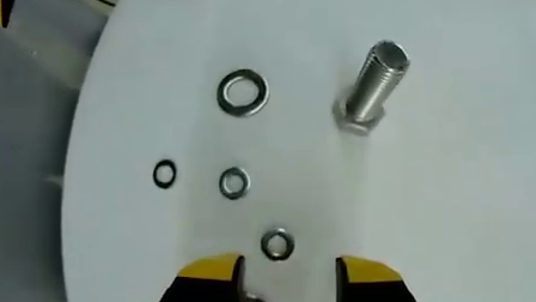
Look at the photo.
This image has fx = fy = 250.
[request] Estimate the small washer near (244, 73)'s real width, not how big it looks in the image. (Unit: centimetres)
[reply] It's about 3.4 cm across.
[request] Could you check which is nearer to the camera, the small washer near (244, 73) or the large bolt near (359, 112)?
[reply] Should be the large bolt.
